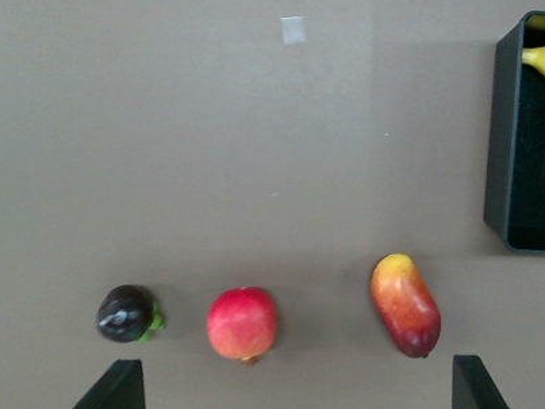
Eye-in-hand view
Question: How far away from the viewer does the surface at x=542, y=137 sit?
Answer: It's about 584 millimetres away.

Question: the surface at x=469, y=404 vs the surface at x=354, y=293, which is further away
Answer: The surface at x=354, y=293 is the farther one.

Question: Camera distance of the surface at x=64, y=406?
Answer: Approximately 679 millimetres.

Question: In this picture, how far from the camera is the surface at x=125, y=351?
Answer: Estimated at 662 millimetres.

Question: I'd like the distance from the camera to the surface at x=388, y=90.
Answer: Somewhere near 590 millimetres.

